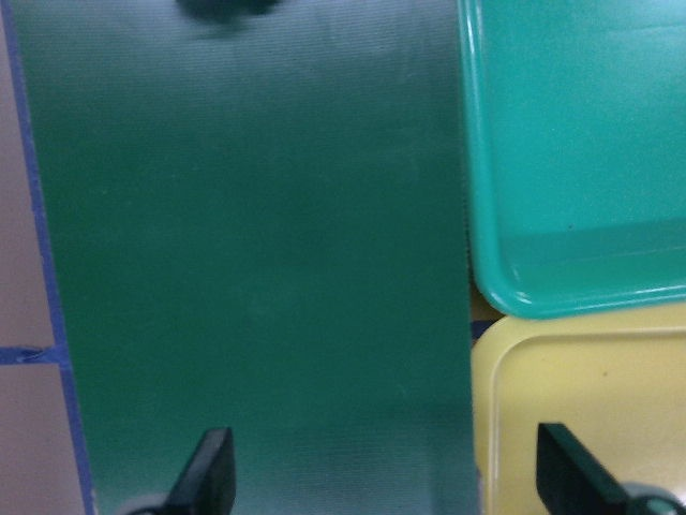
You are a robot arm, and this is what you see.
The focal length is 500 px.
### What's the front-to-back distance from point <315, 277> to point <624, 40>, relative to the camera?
Around 51 millimeters, I think.

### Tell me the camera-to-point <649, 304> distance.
Close to 226 millimeters.

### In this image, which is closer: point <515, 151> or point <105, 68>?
The nearer one is point <105, 68>.

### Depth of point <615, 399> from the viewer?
Around 266 millimeters.

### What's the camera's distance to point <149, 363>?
186 millimeters or so.

